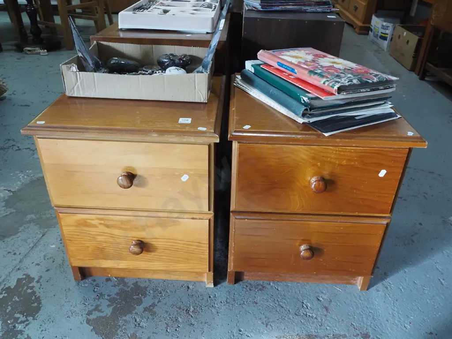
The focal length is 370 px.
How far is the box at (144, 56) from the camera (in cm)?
106.4
